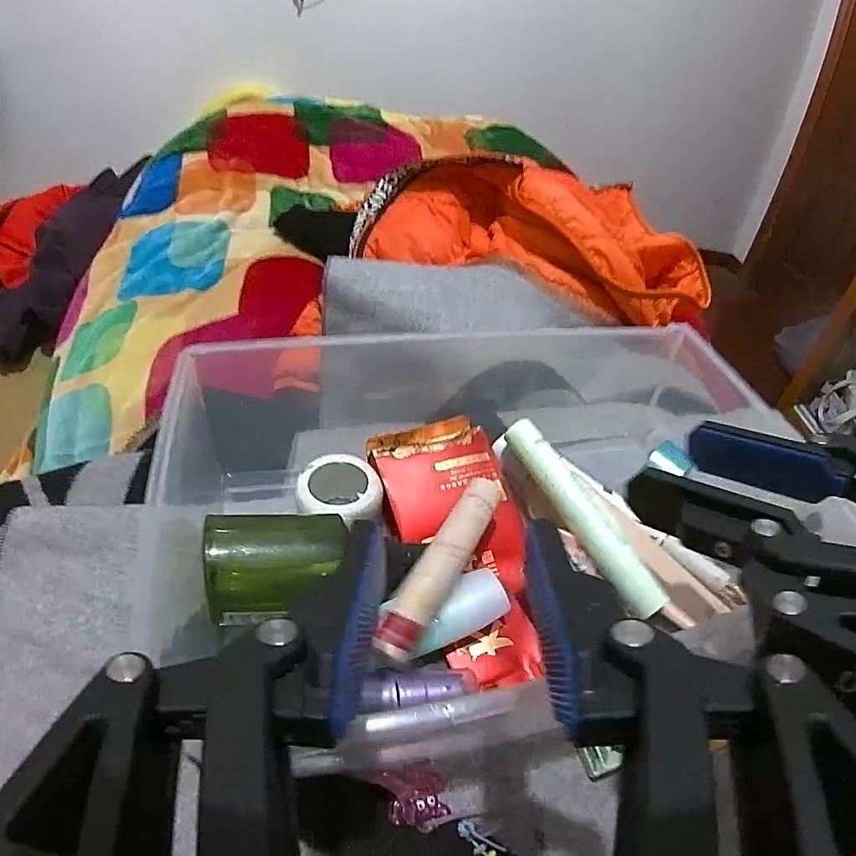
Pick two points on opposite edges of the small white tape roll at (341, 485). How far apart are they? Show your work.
Actual size ≈ 3.8 cm
Opposite edges: (297, 477), (383, 496)
Size in pixels = √((383 − 297)² + (496 − 477)²) = 88 px
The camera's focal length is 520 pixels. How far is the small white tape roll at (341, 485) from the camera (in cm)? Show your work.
Depth = focal length × actual size ÷ size in pixels = 520 × 3.8 ÷ 88 = 22.5 cm
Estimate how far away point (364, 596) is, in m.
0.095
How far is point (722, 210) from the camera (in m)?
2.069
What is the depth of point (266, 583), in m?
0.160
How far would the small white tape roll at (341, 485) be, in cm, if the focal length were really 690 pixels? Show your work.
Depth = focal length × actual size ÷ size in pixels = 690 × 3.8 ÷ 88 = 29.8 cm
